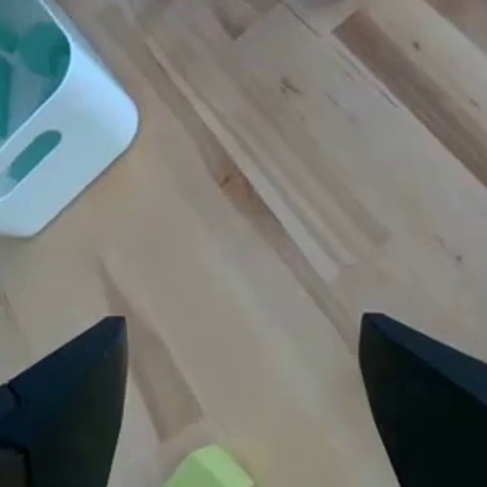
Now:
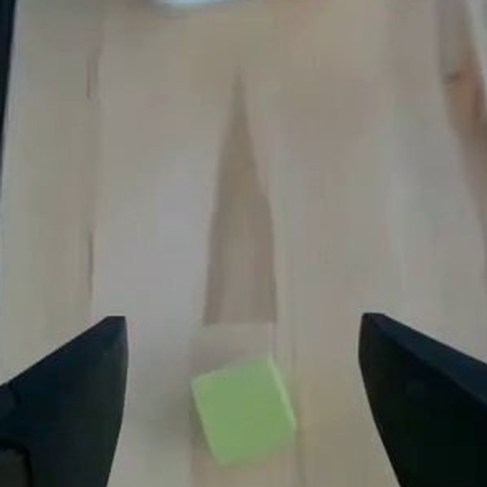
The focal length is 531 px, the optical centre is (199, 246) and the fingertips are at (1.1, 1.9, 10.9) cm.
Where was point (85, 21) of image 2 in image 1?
out of view
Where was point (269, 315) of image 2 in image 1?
[196, 412]
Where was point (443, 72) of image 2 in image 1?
[217, 179]
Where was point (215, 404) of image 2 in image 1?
out of view
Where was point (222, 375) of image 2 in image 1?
[180, 474]
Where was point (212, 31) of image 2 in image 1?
[66, 235]
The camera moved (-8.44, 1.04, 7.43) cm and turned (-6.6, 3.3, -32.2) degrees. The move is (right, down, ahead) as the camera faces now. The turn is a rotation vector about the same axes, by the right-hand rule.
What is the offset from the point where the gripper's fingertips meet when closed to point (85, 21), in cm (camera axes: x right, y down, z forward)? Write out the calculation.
Match in image 1: out of view, so can't triangulate
Depth by eye ≈ 27.8 cm
Right of the camera = (x - centre x) · depth / focal length = (85 - 199) · 27.8 / 531 = -6.0 cm
Down from the camera = (y - centre y) · depth / focal length = (21 - 246) · 27.8 / 531 = -11.8 cm
From the fingertips = (right, down, depth) - fingertips = (-6.0, -11.8, 27.8) - (1.1, 1.9, 10.9) = (-7.1, -13.7, 16.9) cm
If I closed now, would that point be between the fingertips? no
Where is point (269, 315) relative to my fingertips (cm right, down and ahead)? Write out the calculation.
Match in image 1: (196, 412)
Lens distortion: small
Without the rotation = (196, 412) rotated by (6.6, -3.3, 32.2) degrees = (98, 316)
Shift in x = 98 - 269 = -171 px
Pixels from centre = 98 - 199 = -101 px
Depth = (focal length · move right - pixels from centre · move ahead) / shift = (531 · (-8.44) - (-101) · 7.43) / (-171) = (-4481.64 - (-750.43)) / (-171) = -3731.21 / (-171) = 21.8 cm
Right of the camera = (x - centre x) · depth / focal length = (269 - 199) · 21.8 / 531 = 2.9 cm
Down from the camera = (y - centre y) · depth / focal length = (315 - 246) · 21.8 / 531 = 2.8 cm
From the fingertips = (right, down, depth) - fingertips = (2.9, 2.8, 21.8) - (1.1, 1.9, 10.9) = (1.8, 0.9, 10.9) cm
If I closed now, would that point be between the fingertips? no
